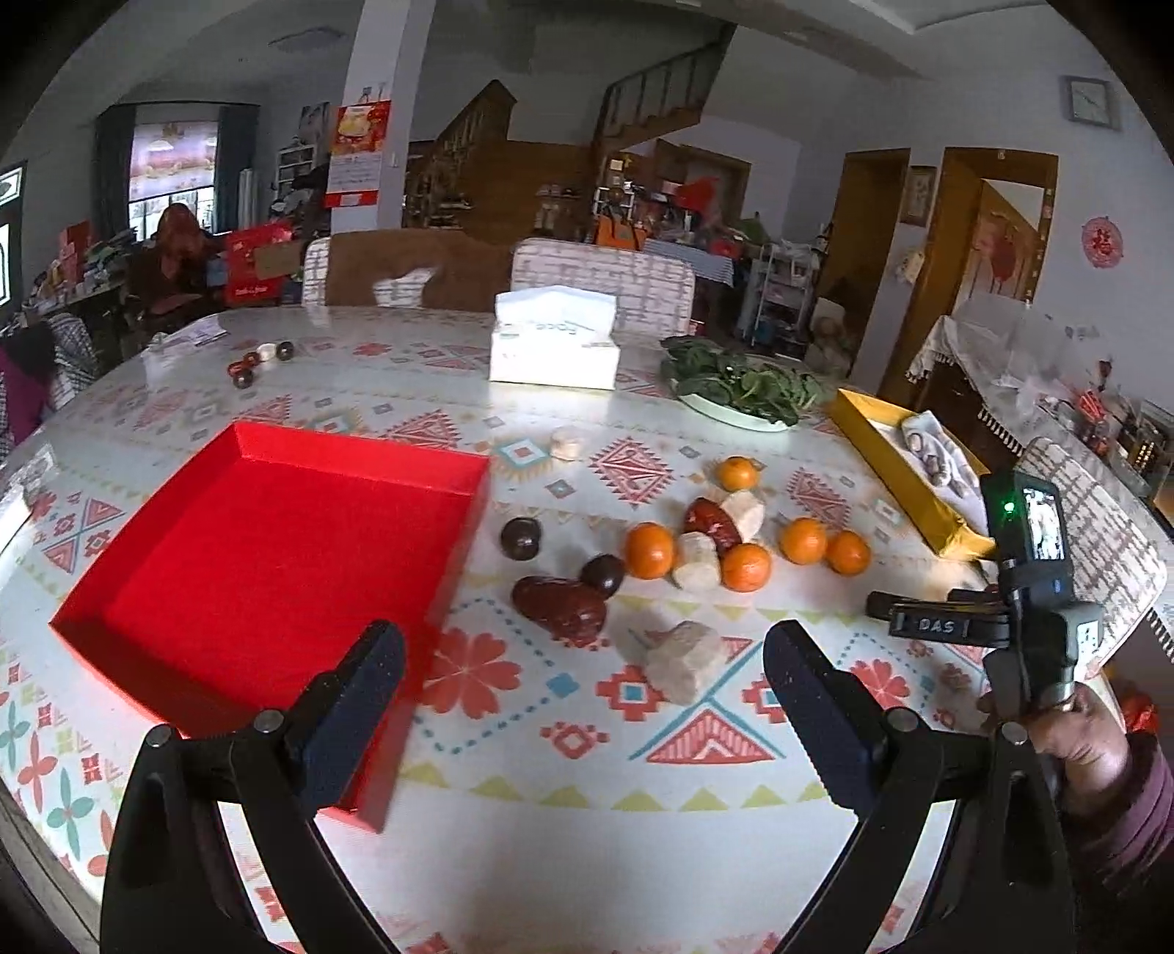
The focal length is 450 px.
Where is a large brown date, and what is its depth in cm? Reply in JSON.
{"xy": [572, 610], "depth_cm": 21.1}
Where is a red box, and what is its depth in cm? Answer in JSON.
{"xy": [242, 289], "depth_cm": 183.4}
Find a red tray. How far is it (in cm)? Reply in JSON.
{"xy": [242, 581], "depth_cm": 20.5}
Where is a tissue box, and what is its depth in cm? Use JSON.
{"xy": [552, 332], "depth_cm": 45.0}
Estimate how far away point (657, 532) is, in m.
0.254
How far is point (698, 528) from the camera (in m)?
0.286
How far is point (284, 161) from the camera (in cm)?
364.0
